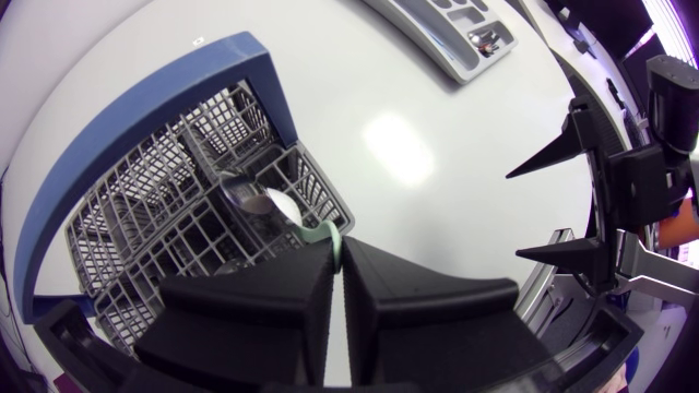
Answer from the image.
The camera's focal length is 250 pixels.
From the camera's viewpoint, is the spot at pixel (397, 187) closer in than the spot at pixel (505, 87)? Yes
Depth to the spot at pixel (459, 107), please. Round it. Roughly 13 inches
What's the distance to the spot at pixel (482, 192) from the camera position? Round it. Roughly 12 inches
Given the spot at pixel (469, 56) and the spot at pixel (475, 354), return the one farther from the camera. The spot at pixel (469, 56)
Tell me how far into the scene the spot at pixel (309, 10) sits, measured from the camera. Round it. Roughly 14 inches
